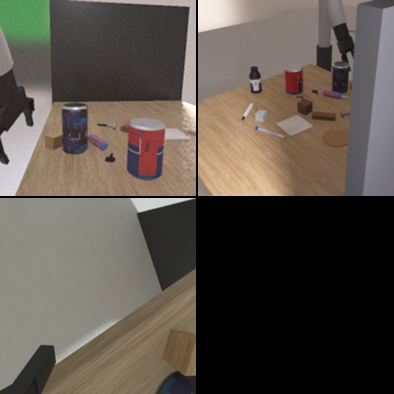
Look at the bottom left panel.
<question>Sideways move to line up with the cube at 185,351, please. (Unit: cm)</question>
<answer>5.8 cm to the right, roughly.</answer>
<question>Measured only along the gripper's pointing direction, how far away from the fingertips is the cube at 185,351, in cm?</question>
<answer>Approximately 5.0 cm.</answer>
